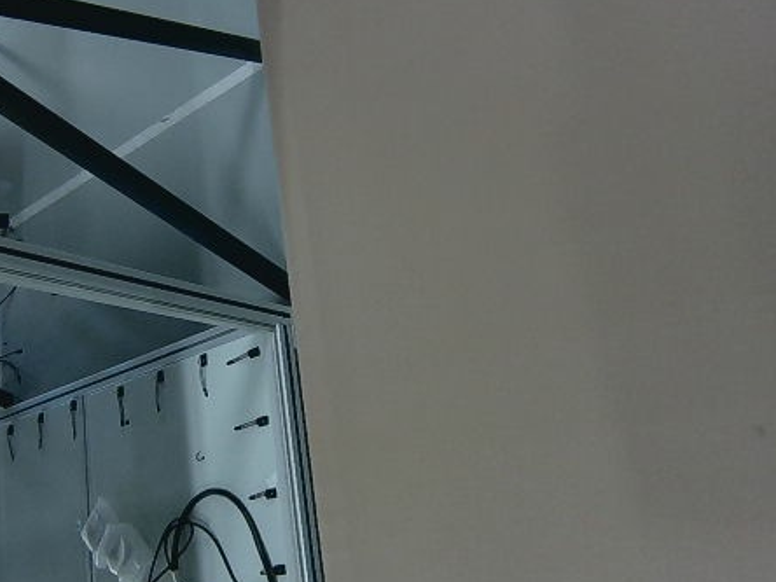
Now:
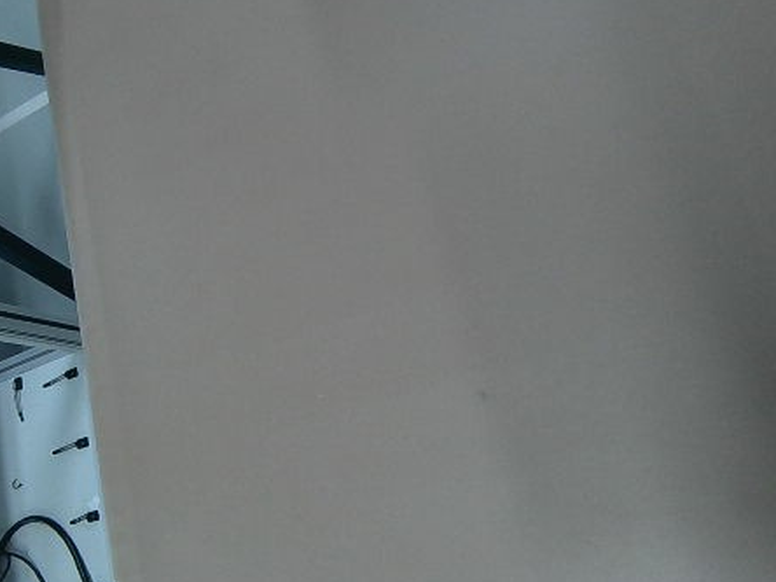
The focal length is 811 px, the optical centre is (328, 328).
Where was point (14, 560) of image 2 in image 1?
[197, 529]
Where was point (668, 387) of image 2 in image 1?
out of view
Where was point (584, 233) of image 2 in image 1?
out of view
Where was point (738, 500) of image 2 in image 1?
out of view
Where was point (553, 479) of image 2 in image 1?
out of view
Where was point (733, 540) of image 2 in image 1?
out of view
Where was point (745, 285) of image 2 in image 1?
out of view
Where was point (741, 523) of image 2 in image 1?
out of view
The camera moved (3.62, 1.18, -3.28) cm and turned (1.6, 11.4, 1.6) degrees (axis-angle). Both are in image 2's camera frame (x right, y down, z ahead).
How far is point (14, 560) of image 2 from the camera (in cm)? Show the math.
Match in image 1: (197, 529)
Lens distortion: small
Without the rotation = (197, 529) rotated by (-1.6, -11.4, -1.6) degrees = (28, 571)
Shift in x = 28 − 14 = 14 px
Pixels from centre = 28 − 328 = -300 px
Depth = (focal length × move right − pixels from centre × move ahead) ÷ shift = (811 × 3.62 − (-300) × (-3.28)) ÷ 14 = (2935.82 − 984) ÷ 14 = 1951.82 ÷ 14 = 139.4 cm
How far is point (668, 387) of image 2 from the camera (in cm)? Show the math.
Match in image 1: out of view, so can't triangulate
Depth ≈ 34.7 cm
